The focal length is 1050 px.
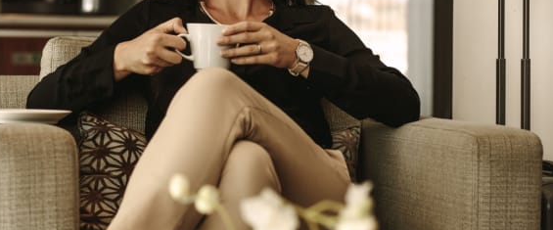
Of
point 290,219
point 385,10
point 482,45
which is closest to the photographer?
point 290,219

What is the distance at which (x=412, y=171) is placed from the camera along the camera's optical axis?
76.0 inches

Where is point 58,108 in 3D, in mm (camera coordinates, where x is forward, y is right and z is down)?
(2051, -413, -13)

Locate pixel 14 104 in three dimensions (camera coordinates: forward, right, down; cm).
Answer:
(221, -53, -2)

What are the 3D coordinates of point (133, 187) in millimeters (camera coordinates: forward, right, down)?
(1584, -210, 107)

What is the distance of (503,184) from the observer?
67.2 inches

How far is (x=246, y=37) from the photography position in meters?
1.86

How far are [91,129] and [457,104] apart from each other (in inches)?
81.6

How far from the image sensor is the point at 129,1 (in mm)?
5823

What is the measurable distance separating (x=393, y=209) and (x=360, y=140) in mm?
242

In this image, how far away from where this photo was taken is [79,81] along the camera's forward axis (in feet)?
6.75

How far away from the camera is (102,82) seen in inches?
80.1

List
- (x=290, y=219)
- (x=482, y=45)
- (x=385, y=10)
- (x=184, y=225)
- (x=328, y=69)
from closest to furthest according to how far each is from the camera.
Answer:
(x=290, y=219) < (x=184, y=225) < (x=328, y=69) < (x=482, y=45) < (x=385, y=10)

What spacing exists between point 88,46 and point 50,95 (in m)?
0.19

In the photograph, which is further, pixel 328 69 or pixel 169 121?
pixel 328 69

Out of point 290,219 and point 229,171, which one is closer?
point 290,219

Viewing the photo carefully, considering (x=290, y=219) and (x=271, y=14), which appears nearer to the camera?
(x=290, y=219)

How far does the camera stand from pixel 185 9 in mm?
2278

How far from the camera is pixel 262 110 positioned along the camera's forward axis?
1.76m

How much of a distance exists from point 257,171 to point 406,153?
42cm

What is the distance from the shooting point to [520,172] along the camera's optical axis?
172cm

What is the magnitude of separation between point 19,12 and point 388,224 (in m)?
3.69

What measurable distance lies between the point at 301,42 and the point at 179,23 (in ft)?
0.78
